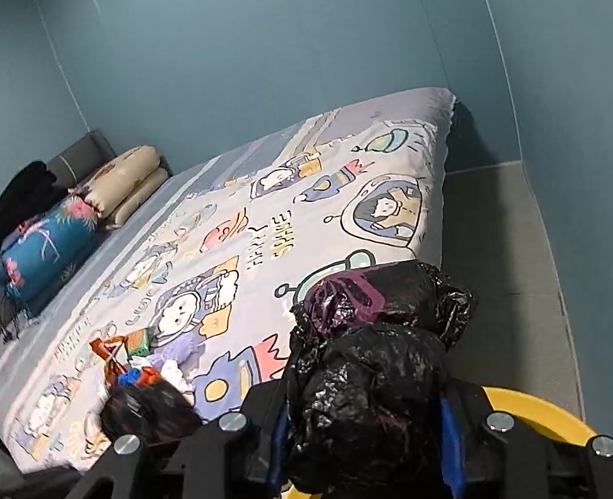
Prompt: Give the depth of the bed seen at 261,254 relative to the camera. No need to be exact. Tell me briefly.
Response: In this image, the depth of the bed seen at 261,254 is roughly 77 centimetres.

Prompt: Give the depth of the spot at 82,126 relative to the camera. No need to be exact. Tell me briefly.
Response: In this image, the depth of the spot at 82,126 is roughly 232 centimetres.

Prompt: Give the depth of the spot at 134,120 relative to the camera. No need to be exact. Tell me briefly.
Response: In this image, the depth of the spot at 134,120 is roughly 217 centimetres.

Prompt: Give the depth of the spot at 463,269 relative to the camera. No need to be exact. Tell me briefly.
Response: In this image, the depth of the spot at 463,269 is roughly 113 centimetres.

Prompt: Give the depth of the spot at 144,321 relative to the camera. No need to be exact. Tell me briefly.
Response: In this image, the depth of the spot at 144,321 is roughly 80 centimetres.

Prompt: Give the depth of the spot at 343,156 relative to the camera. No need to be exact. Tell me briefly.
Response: In this image, the depth of the spot at 343,156 is roughly 102 centimetres.

